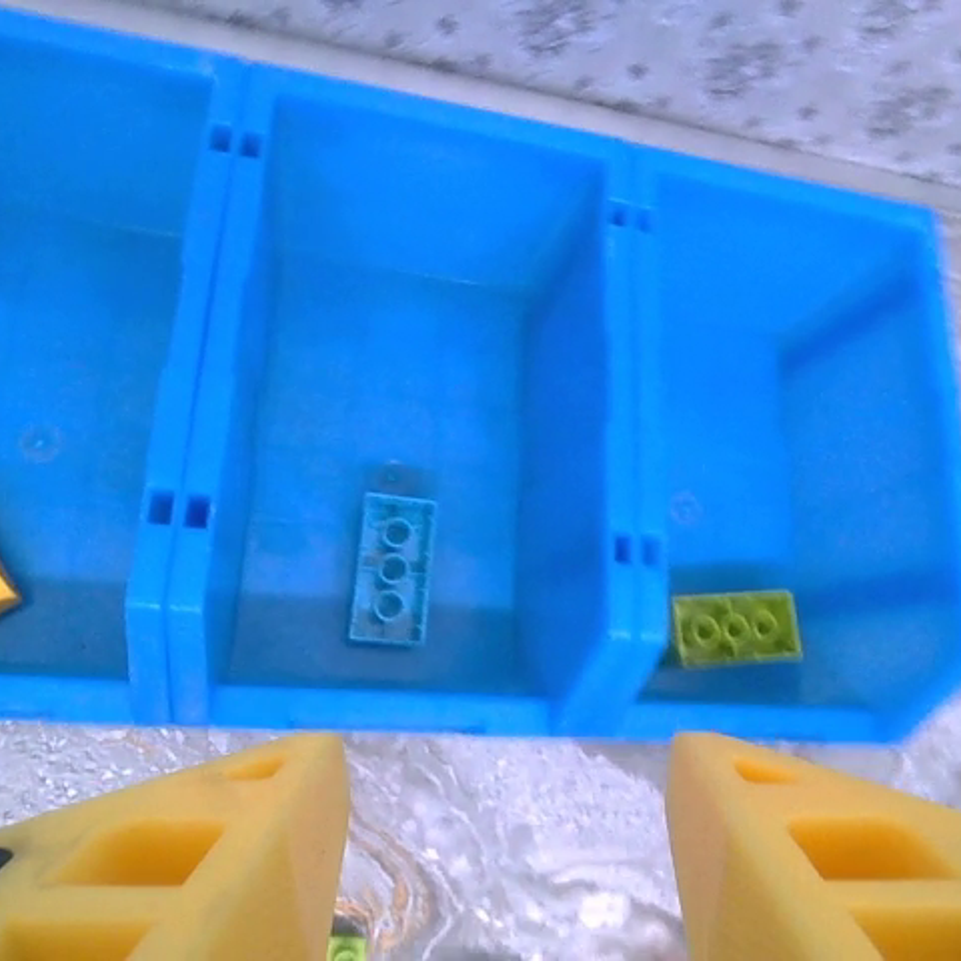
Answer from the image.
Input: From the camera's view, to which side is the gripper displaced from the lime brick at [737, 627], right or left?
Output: left
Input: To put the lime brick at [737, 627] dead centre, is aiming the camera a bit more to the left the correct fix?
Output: no
